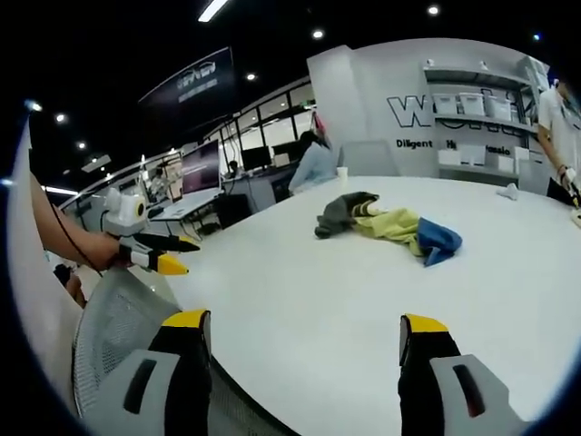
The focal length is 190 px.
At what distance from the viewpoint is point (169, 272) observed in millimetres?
227

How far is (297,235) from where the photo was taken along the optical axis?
535mm

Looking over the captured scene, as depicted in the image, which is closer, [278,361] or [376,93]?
[278,361]

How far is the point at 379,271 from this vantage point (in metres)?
0.328

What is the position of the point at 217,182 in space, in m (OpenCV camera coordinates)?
(-0.357, -0.192, 0.745)

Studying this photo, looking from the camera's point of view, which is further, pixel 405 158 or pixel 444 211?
pixel 405 158

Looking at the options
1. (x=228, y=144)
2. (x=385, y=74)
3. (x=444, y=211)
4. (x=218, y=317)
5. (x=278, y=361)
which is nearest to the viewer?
(x=278, y=361)

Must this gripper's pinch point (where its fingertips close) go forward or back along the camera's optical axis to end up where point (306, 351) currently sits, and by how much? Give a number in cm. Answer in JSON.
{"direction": "forward", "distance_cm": 8.0}

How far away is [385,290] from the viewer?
28.0 centimetres

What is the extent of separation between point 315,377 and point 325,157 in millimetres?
2310

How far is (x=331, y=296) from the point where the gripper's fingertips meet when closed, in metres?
0.182

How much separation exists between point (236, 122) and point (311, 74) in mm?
3109

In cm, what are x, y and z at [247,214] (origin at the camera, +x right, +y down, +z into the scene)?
(-79.4, -18.5, 274.1)

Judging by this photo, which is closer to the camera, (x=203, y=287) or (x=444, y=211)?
(x=203, y=287)

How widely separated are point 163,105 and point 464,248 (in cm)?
120.8

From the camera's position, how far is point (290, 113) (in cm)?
363.0

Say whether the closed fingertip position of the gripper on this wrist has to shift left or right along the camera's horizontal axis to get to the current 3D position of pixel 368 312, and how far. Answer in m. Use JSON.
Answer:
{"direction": "right", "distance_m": 0.085}

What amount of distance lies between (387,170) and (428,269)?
1255 mm

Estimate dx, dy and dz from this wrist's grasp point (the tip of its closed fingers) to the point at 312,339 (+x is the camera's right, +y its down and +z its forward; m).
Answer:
(0.004, 0.094, 0.098)

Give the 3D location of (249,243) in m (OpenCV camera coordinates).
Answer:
(-0.153, 0.048, 0.546)

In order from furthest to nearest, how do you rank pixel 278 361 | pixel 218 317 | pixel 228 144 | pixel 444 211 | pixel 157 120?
pixel 228 144 → pixel 157 120 → pixel 444 211 → pixel 218 317 → pixel 278 361

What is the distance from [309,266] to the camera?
0.389 m

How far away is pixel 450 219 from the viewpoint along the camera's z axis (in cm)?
43.2

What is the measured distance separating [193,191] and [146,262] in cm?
73.2

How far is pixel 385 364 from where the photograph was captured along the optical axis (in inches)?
6.48

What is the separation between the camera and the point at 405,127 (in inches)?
83.08

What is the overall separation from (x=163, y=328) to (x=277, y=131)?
4.630m
